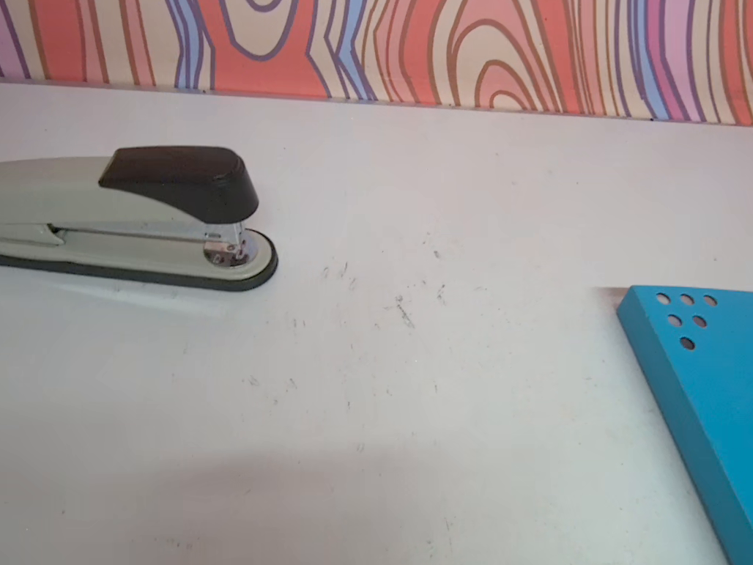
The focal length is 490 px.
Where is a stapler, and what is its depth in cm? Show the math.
Position in the image: (138, 215)
Edge pixels: (103, 276), (115, 151)
Span in the image = sqrt((115 - 103)**2 + (276 - 151)**2) = 126 px
Physical span ~ 6.1 cm
Depth = focal length * physical span / span in the image = 490 * 6.1 / 126 = 23.7 cm
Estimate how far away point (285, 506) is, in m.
0.201
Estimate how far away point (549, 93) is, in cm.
44.9
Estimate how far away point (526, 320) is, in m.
0.279
